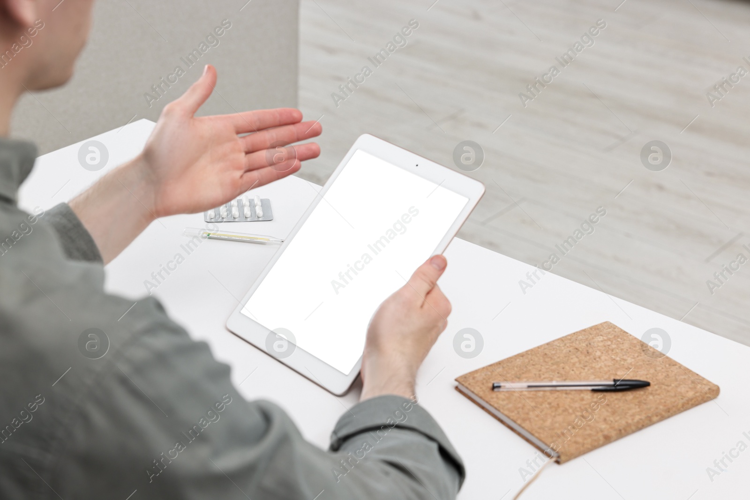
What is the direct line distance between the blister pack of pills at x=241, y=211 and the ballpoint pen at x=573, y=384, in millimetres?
409 millimetres
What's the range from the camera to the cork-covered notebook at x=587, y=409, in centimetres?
86.5 centimetres
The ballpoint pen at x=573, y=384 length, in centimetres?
13.4 centimetres
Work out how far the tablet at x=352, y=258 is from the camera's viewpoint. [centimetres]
96.0 centimetres
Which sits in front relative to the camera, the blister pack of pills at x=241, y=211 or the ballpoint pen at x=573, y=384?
the ballpoint pen
